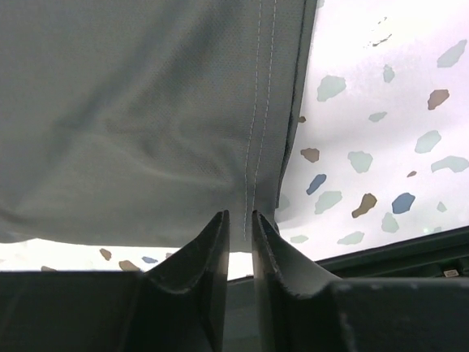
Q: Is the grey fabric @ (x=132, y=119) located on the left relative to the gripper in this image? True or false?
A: True
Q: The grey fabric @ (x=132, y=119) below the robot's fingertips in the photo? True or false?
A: False
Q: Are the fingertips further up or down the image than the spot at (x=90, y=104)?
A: Down
